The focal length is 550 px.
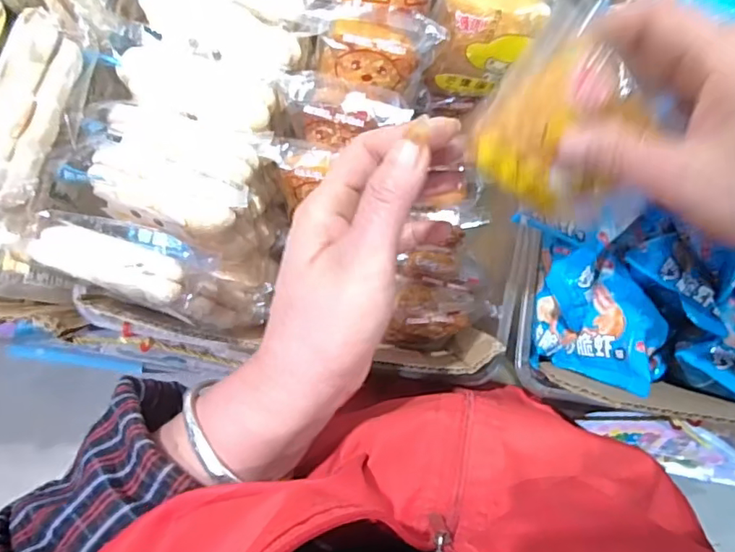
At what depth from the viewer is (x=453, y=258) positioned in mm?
434

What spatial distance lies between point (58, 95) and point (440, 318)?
0.865ft

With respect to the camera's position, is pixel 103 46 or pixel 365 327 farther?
pixel 103 46

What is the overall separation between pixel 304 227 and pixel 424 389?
18.3 centimetres

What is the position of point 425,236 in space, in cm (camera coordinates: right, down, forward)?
(3.4, -2.2, 31.7)

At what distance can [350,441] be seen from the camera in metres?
0.289

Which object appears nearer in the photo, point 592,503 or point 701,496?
point 592,503

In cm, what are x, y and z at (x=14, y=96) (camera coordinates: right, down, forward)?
(-17.7, -9.0, 30.8)

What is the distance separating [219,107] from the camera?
0.352 meters

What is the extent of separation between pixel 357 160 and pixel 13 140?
0.179 metres

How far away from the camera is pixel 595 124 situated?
0.234m

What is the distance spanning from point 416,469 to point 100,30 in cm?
29.1

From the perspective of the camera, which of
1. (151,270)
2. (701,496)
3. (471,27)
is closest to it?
(151,270)

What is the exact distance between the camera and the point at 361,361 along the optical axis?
0.253 metres

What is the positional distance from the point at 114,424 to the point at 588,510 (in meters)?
0.213

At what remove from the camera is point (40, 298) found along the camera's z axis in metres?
0.385

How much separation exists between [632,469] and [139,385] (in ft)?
0.895

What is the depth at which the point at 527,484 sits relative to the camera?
10.36 inches

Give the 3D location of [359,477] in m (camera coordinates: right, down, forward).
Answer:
(-0.003, 0.092, 0.248)

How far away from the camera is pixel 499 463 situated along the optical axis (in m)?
0.274

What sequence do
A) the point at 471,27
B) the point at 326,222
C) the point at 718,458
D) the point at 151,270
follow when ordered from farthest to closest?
the point at 718,458
the point at 471,27
the point at 151,270
the point at 326,222

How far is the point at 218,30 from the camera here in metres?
0.350

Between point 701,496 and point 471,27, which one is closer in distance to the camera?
point 471,27
